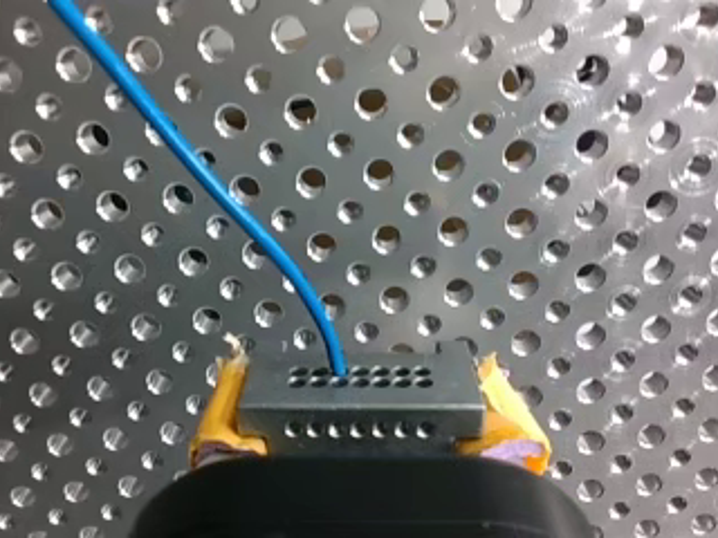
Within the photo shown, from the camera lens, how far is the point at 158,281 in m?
0.210

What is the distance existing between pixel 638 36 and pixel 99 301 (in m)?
0.175

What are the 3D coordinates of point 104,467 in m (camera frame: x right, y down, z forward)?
(-0.090, 0.070, 0.237)

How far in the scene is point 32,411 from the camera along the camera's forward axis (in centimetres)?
22.7

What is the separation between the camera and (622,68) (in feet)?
0.617

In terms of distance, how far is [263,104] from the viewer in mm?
191

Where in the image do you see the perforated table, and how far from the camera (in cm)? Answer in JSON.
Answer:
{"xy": [595, 225], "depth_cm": 20.4}

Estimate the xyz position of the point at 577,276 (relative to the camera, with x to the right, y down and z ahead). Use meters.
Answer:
(0.069, 0.003, 0.214)

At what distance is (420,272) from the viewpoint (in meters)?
0.211

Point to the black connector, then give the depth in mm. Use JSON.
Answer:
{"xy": [362, 397], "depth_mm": 114}

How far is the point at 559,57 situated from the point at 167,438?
17.3 centimetres

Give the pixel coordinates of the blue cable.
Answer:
[205,178]

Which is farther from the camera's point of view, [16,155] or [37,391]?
[37,391]

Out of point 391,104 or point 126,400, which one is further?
point 126,400

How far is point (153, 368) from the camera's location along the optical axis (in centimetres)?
22.1

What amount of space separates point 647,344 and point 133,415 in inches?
6.73

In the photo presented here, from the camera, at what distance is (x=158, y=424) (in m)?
0.229

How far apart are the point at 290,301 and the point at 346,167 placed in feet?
0.152

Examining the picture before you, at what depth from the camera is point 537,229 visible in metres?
0.204
